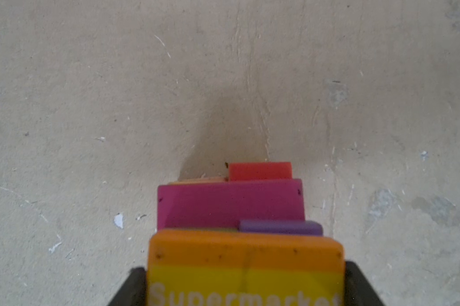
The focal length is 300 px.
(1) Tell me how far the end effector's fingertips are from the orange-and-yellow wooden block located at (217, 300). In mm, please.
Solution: 17 millimeters away.
